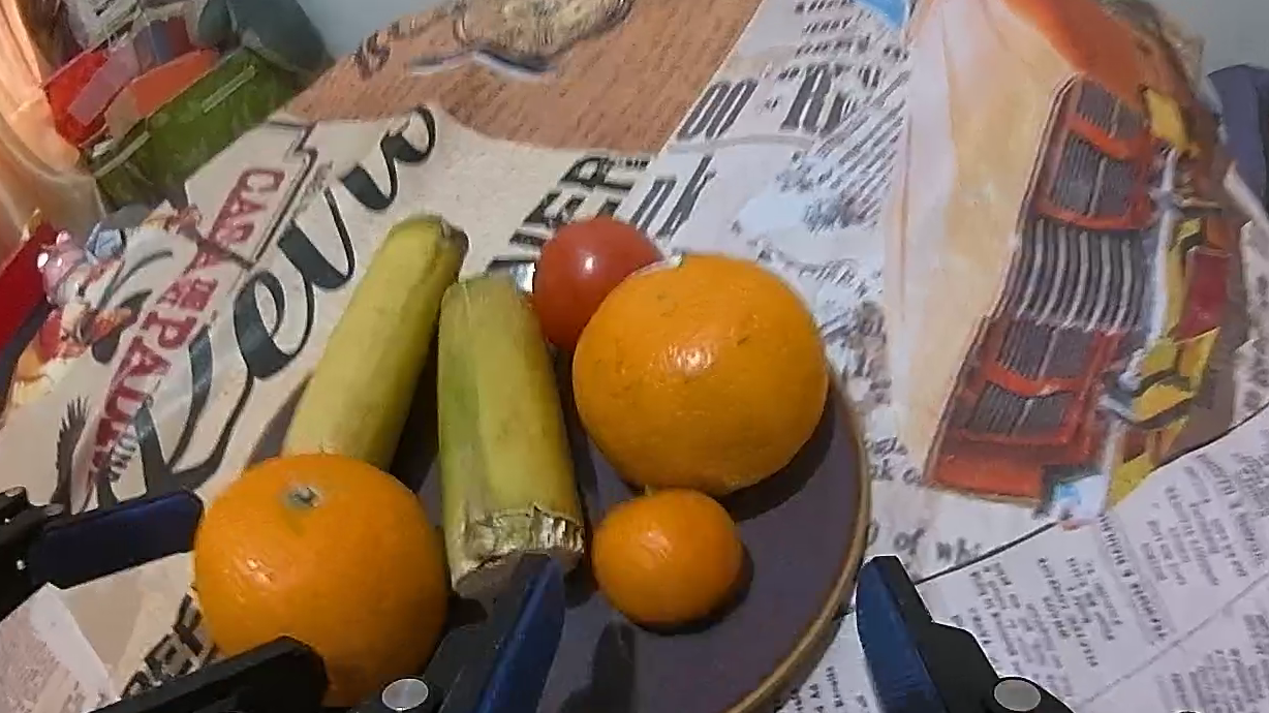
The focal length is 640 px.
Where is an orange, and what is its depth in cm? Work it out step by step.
Location: (699, 363)
Opposite edges: (580, 415), (819, 337)
Size in pixels = √((819 − 580)² + (415 − 337)²) = 251 px
True size ≈ 6.3 cm
Depth = focal length × true size / size in pixels = 640 × 6.3 / 251 = 16.1 cm
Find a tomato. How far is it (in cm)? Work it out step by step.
Location: (583, 265)
Opposite edges: (538, 317), (628, 224)
Size in pixels = √((628 − 538)² + (317 − 224)²) = 129 px
True size ≈ 4.1 cm
Depth = focal length × true size / size in pixels = 640 × 4.1 / 129 = 20.3 cm
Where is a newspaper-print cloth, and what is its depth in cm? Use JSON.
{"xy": [1140, 465], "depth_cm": 15.6}
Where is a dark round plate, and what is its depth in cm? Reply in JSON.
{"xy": [629, 699], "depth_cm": 13.0}
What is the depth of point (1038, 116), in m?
0.242
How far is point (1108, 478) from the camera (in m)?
0.156
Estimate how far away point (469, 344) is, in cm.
17.6
